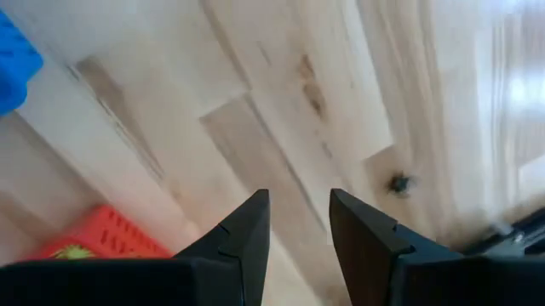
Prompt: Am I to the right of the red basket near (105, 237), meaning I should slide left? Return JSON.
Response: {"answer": true}

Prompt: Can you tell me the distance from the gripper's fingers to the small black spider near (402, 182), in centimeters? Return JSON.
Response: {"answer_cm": 19.3}

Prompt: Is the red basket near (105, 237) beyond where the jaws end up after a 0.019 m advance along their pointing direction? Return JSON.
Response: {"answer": true}

